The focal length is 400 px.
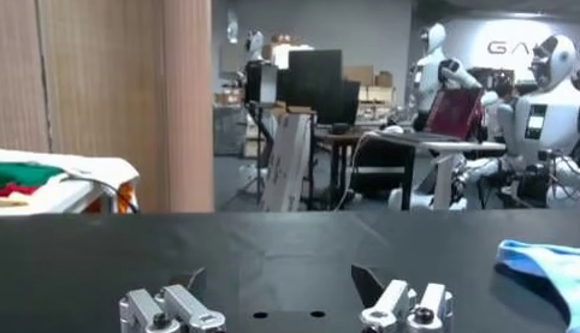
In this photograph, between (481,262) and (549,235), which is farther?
(549,235)

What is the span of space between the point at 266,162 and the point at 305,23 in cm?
410.9

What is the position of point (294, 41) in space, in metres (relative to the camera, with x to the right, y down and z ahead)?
(0.062, -2.281, 7.341)

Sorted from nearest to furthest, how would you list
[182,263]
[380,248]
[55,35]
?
[182,263] → [380,248] → [55,35]

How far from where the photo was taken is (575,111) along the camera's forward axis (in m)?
1.822

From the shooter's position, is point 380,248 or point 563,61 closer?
point 380,248

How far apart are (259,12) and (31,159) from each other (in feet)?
22.968

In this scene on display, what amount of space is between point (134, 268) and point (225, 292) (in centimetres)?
11.4

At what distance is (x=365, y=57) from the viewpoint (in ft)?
23.687

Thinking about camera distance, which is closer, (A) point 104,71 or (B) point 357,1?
(A) point 104,71

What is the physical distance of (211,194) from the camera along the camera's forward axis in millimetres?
1563

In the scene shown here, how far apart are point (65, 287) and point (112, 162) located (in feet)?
2.554

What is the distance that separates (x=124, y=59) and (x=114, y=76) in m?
0.087

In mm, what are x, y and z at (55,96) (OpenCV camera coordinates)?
(-960, -286, 1564)

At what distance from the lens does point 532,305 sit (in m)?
0.376

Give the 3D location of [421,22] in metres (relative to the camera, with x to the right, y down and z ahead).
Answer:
(2.247, -2.469, 7.011)

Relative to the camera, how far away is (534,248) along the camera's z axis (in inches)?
17.27

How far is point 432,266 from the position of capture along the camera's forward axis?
45.8cm

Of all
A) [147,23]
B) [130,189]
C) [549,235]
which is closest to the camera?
[549,235]

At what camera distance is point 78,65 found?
160.1cm

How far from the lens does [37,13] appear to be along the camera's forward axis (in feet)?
4.883

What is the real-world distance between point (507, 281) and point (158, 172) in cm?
174.5

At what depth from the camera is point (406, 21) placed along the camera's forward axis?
23.009 feet
